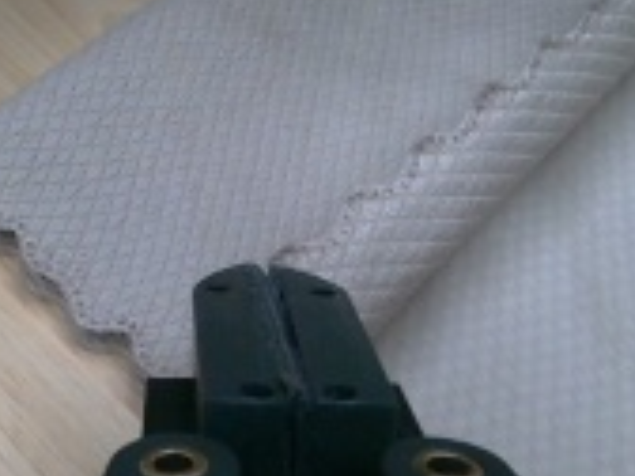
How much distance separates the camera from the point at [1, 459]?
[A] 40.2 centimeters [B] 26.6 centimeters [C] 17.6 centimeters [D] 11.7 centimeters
D

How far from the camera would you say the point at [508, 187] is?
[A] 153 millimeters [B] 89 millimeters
A

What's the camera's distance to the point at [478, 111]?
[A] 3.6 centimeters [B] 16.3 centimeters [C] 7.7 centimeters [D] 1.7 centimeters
B

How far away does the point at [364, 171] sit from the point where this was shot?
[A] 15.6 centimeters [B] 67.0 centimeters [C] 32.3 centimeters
A

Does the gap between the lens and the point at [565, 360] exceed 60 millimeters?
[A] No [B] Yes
B

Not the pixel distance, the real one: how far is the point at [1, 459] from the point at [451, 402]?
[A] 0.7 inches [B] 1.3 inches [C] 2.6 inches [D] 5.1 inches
C

